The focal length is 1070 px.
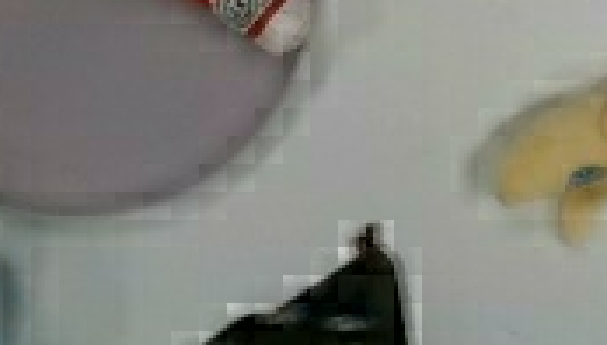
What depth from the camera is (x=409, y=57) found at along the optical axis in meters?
0.564

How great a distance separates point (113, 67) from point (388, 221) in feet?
0.543

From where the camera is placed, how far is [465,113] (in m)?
0.566

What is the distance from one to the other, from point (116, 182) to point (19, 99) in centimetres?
6.7

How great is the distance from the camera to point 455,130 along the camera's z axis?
1.858 feet

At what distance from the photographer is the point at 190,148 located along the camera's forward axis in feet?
1.861

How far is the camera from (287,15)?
0.547 metres

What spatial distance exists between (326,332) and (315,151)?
0.439 m

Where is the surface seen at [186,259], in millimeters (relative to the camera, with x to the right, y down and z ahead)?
(-61, 45, 570)

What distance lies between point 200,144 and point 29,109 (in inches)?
3.56

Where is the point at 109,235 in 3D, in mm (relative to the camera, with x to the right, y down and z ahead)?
(-101, 33, 571)

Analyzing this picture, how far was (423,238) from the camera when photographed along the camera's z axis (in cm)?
56.9

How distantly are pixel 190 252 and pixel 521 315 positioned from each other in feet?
0.583

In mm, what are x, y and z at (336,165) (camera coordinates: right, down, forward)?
(18, -4, 567)

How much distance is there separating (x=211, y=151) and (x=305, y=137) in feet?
0.164

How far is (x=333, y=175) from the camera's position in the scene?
56.7 cm

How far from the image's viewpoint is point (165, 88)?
0.564 metres

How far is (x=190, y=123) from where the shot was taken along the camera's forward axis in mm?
566
